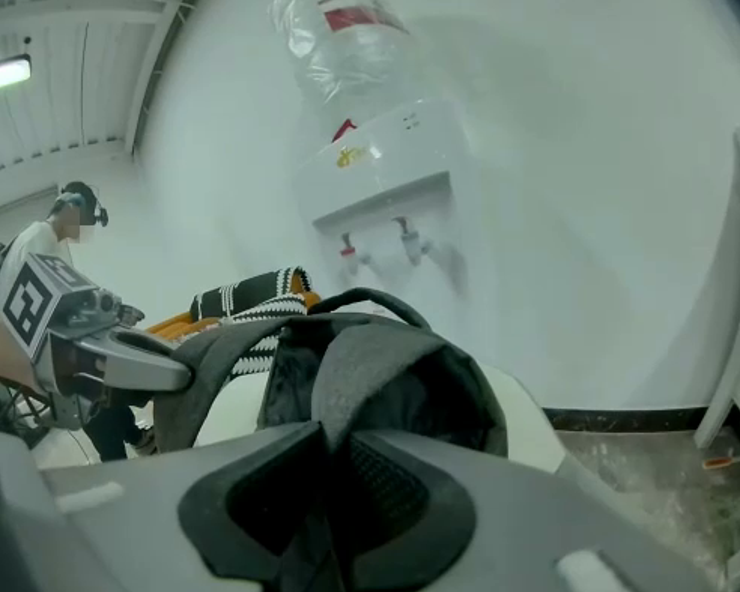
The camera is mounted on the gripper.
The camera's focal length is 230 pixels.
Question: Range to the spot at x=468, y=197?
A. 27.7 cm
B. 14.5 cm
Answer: A.

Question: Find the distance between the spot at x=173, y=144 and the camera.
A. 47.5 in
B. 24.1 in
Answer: A.

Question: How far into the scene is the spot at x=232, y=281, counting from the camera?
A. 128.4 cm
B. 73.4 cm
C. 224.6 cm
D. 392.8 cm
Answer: A.

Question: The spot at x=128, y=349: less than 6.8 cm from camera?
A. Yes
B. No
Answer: B.

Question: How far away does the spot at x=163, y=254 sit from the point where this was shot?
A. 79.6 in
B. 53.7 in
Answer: A.

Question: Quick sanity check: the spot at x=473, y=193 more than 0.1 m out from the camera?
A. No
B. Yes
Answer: B.

